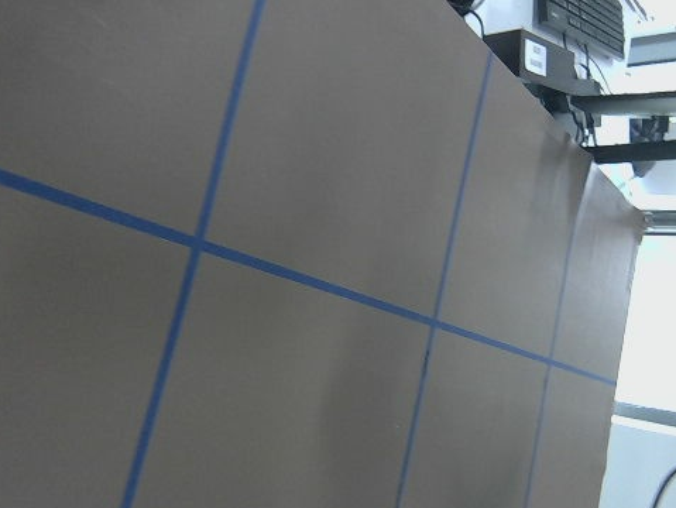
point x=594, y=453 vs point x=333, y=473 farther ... Point x=594, y=453
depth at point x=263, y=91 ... 61.4 cm
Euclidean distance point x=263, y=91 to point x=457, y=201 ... 36.1 cm
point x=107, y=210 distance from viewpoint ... 50.5 cm
